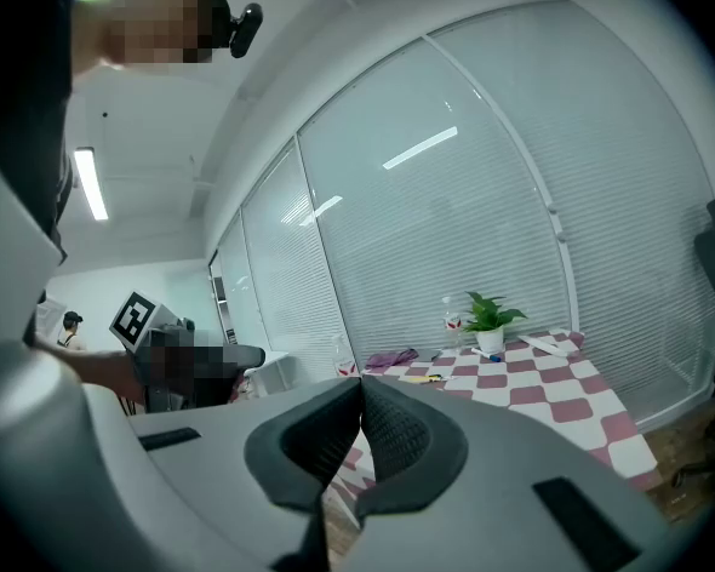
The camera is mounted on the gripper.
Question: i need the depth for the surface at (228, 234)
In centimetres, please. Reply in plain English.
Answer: It's roughly 215.3 cm from the lens.

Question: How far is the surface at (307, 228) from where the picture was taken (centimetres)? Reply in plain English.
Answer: Roughly 119.2 cm from the viewpoint.

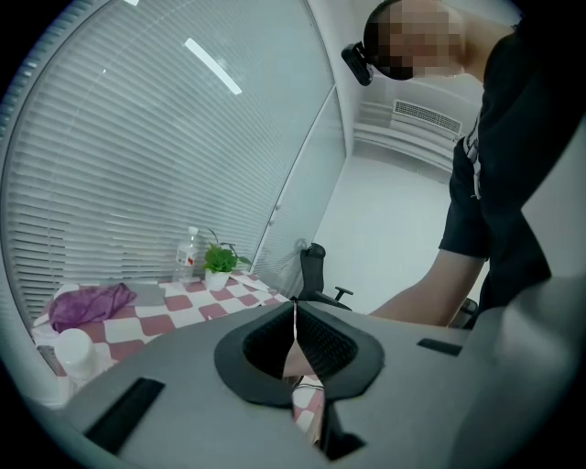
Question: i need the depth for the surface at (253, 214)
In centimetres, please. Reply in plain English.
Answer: It's roughly 73.6 cm from the lens.

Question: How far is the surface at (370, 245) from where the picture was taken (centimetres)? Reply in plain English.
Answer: Roughly 172.3 cm from the viewpoint.

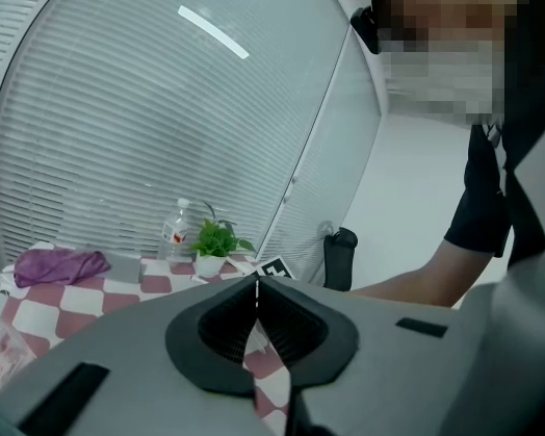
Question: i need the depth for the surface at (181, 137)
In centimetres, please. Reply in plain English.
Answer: It's roughly 37.6 cm from the lens.

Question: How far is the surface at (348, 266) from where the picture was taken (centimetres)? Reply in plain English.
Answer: Roughly 153.4 cm from the viewpoint.

